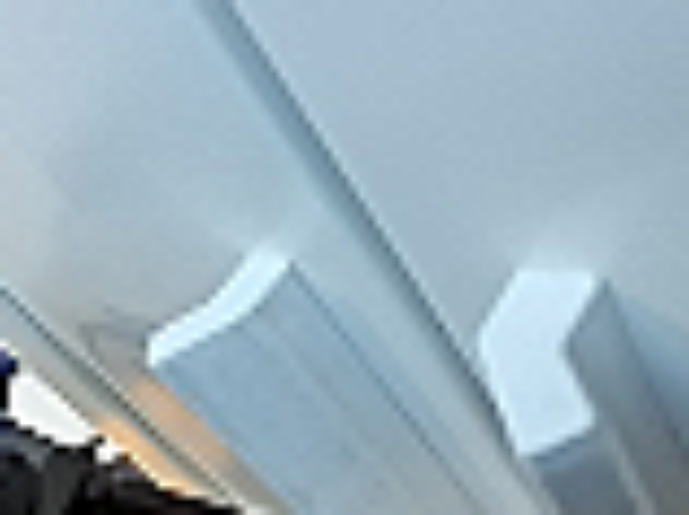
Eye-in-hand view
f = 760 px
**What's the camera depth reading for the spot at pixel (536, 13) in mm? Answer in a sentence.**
The estimated depth of the spot at pixel (536, 13) from the camera is 79 millimetres.

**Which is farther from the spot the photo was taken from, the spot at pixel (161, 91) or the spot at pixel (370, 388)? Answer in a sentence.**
In this photo, of the spot at pixel (161, 91) and the spot at pixel (370, 388), the more distant one is the spot at pixel (370, 388).

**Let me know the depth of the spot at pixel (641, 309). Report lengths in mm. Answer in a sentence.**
The range from the camera to the spot at pixel (641, 309) is 102 millimetres.

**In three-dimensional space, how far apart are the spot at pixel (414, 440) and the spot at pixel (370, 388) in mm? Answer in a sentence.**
Between the spot at pixel (414, 440) and the spot at pixel (370, 388), the distance is 19 millimetres.

